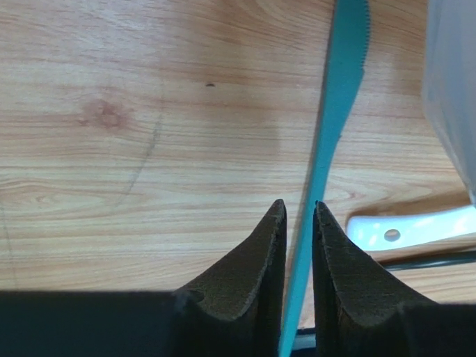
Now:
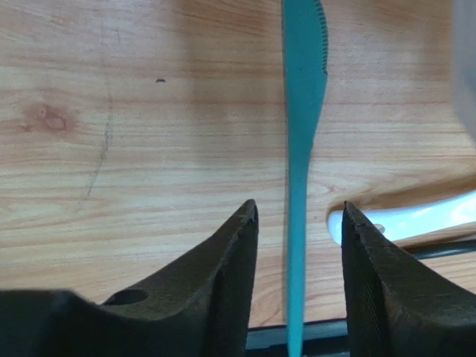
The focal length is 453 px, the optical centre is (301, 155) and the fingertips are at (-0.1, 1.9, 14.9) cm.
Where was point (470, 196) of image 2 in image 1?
[470, 208]
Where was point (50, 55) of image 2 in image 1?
[115, 56]
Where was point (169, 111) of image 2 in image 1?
[214, 114]
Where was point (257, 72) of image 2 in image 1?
[296, 82]
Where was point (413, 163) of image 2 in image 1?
[427, 174]
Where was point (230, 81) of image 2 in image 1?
[272, 88]
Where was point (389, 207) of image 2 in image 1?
[401, 214]
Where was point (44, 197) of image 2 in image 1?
[89, 189]
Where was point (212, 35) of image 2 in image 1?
[261, 46]
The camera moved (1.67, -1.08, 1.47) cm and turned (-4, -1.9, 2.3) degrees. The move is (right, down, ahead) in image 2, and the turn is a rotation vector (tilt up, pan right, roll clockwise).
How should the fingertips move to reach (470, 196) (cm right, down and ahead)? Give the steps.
Match in image 1: (470, 208)
Lens distortion: small
Without the rotation = (470, 208) rotated by (4, 1.9, -2.3) degrees = (488, 169)
Parallax in y = 169 - 196 = -27 px
Pixels from centre = 169 - 155 = 14 px
Depth = (focal length * move down - pixels from centre * move ahead) / parallax = (453 * (-1.08) - 14 * 1.47) / (-27) = (-489.24 - 20.58) / (-27) = -509.82 / (-27) = 18.9 cm
Right of the camera = (x - centre x) * depth / focal length = (470 - 301) * 18.9 / 453 = 7.1 cm
Down from the camera = (y - centre y) * depth / focal length = (196 - 155) * 18.9 / 453 = 1.7 cm
From the fingertips = (right, down, depth) - fingertips = (7.1, 1.7, 18.9) - (-0.1, 1.9, 14.9) = (7.2, -0.2, 4.0) cm
Between the fingers? no
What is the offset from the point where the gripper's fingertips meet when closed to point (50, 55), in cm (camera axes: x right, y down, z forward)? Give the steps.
Match in image 1: (115, 56)
Lens distortion: small
Without the rotation = (115, 56) rotated by (4, 1.9, -2.3) degrees = (125, 31)
Parallax in x = 125 - 50 = 75 px
Pixels from centre = 125 - 301 = -176 px
Depth = (focal length * move right - pixels from centre * move ahead) / parallax = (453 * 1.67 - (-176) * 1.47) / 75 = (756.51 - (-258.72)) / 75 = 1015.23 / 75 = 13.5 cm
Right of the camera = (x - centre x) * depth / focal length = (50 - 301) * 13.5 / 453 = -7.5 cm
Down from the camera = (y - centre y) * depth / focal length = (55 - 155) * 13.5 / 453 = -3.0 cm
From the fingertips = (right, down, depth) - fingertips = (-7.5, -3.0, 13.5) - (-0.1, 1.9, 14.9) = (-7.4, -4.9, -1.4) cm
Between the fingers? no
